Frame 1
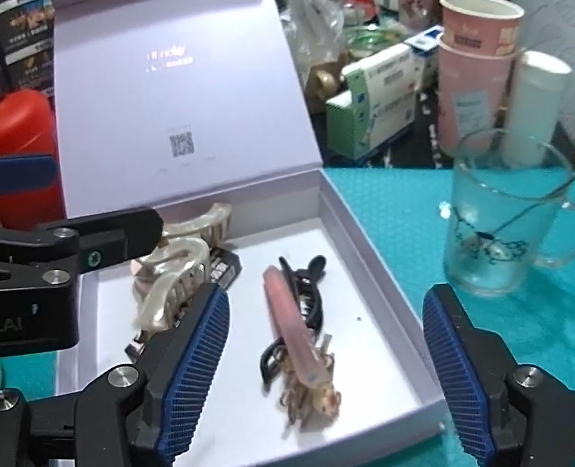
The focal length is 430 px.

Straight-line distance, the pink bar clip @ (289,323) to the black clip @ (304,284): 5.8 cm.
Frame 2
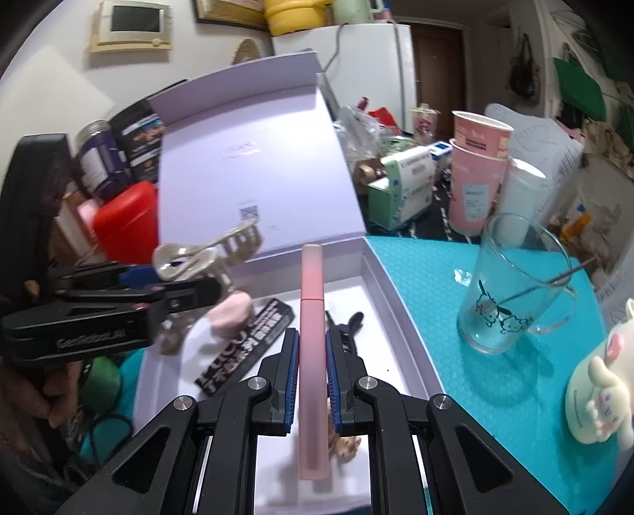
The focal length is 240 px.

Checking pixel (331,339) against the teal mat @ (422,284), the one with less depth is pixel (331,339).
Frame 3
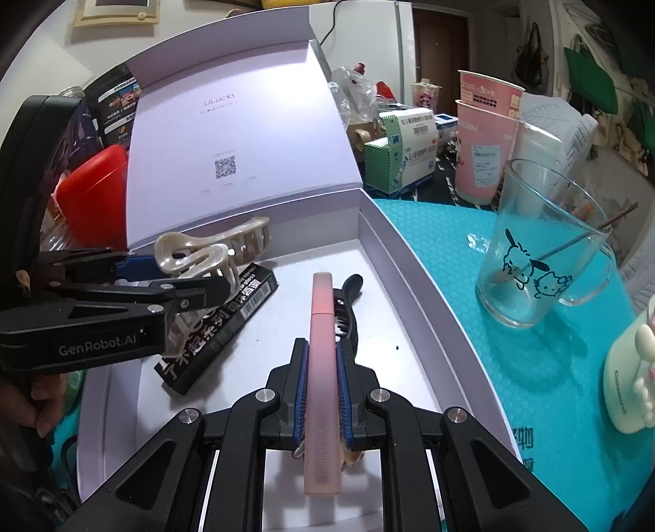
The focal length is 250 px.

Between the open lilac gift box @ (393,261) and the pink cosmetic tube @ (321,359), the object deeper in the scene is the open lilac gift box.
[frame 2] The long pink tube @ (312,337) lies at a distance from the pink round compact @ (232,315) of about 14.1 cm.
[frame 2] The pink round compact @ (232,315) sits 23.1 cm from the camera.
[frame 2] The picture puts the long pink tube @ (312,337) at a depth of 11.6 cm.
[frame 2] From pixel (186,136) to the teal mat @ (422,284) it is 34.2 cm.
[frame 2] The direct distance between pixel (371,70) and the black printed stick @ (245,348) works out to 92.6 cm.
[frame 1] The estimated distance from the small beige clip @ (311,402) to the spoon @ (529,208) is 18.2 cm.
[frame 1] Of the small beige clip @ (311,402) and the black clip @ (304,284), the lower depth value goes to the small beige clip.
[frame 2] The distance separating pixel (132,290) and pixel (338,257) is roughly 19.4 cm.
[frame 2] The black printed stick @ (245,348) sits 20.4 cm from the camera.
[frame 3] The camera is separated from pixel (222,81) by 19.4 cm.
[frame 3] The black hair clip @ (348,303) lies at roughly 16.7 cm from the camera.
